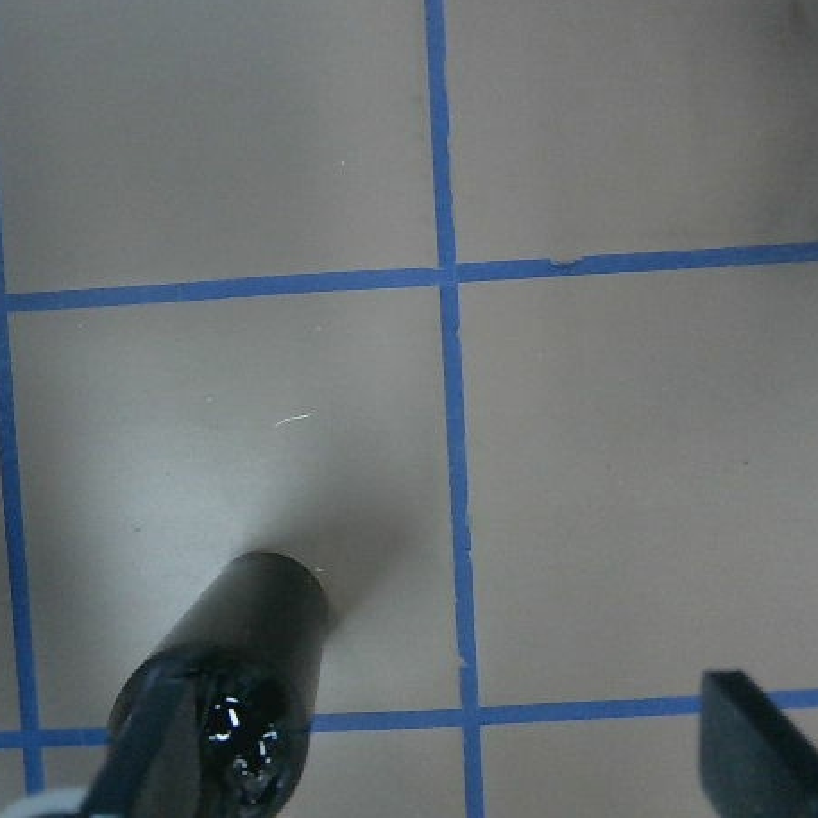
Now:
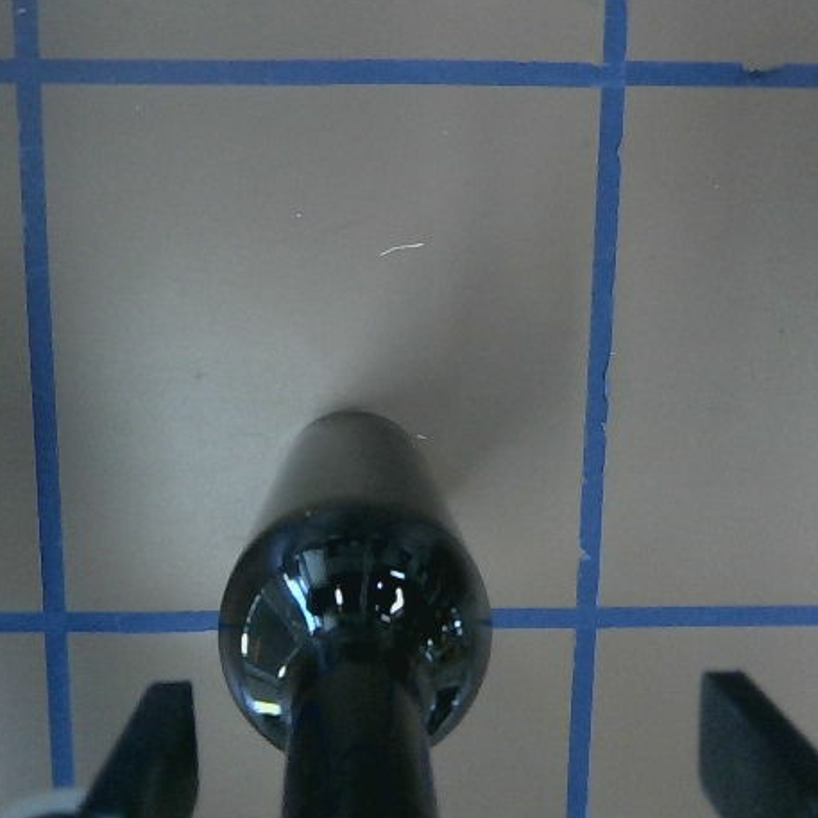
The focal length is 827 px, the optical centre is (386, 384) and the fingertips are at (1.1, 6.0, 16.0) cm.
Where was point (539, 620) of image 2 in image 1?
[430, 720]
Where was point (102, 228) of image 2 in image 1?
[58, 419]
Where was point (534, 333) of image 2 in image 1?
[403, 481]
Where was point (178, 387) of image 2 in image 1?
[121, 540]
